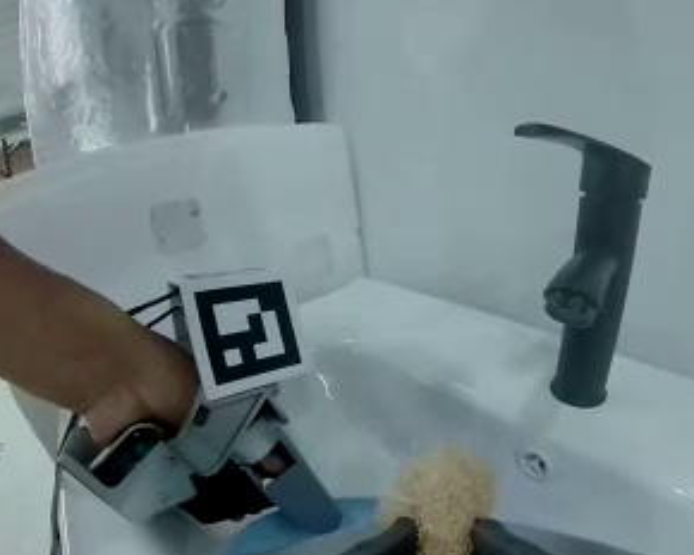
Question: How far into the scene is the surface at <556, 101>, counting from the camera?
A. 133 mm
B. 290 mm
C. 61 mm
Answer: B. 290 mm

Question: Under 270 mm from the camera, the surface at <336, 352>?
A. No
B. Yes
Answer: A. No

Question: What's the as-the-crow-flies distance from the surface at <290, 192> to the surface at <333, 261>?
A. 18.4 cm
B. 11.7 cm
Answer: B. 11.7 cm

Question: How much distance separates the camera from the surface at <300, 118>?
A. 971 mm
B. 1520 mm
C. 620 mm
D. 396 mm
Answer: C. 620 mm

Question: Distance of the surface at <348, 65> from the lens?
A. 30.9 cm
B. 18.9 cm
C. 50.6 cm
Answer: C. 50.6 cm

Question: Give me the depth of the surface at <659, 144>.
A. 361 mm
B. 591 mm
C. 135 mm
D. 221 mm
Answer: D. 221 mm

